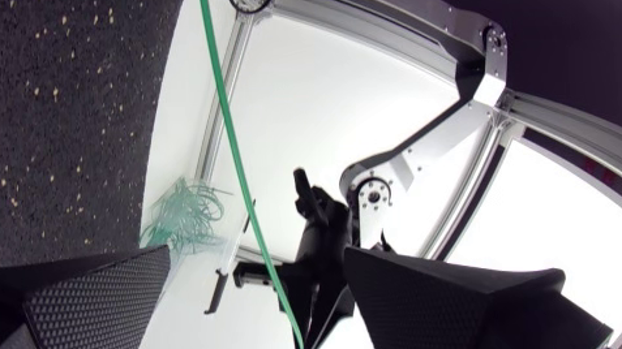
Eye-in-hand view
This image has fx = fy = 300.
Operator: Which has the larger depth value, point (292, 95) or point (61, 102)?
Robot: point (292, 95)
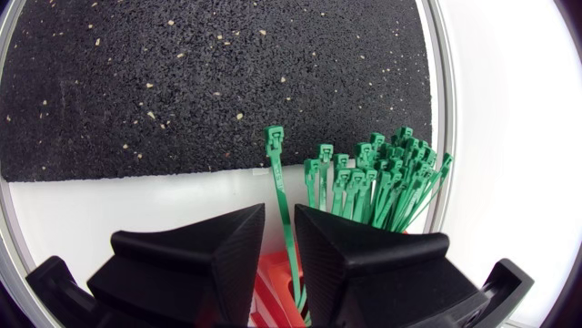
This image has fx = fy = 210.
Operator: Which has the larger depth value, point (223, 13) or point (416, 266)?
Robot: point (223, 13)
